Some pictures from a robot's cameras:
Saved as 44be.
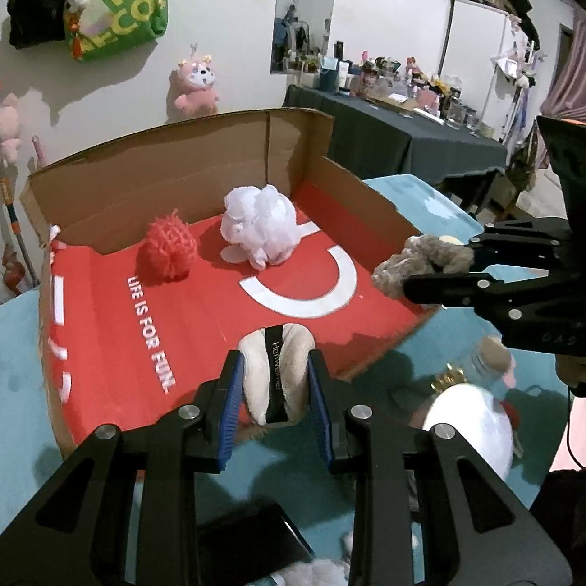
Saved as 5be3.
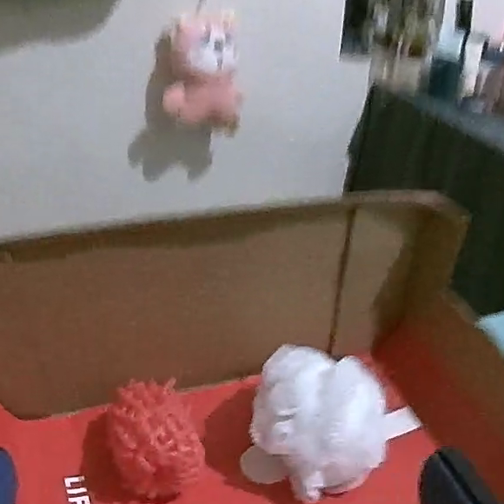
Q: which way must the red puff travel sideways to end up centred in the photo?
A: Right.
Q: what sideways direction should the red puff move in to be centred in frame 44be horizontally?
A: Right.
